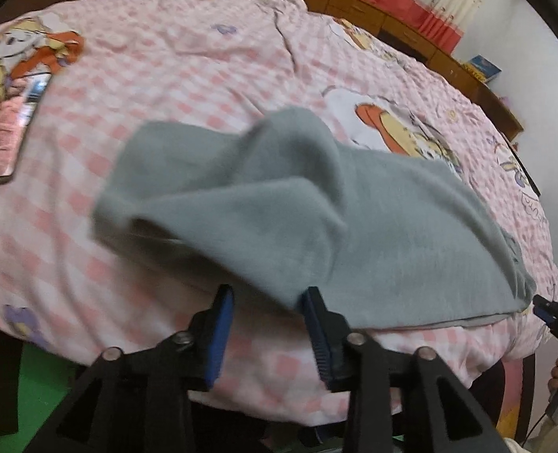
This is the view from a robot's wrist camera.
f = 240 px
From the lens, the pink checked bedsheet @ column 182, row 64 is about 26 centimetres away.
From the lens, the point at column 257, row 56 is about 34 centimetres away.
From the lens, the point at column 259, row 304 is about 15 centimetres away.
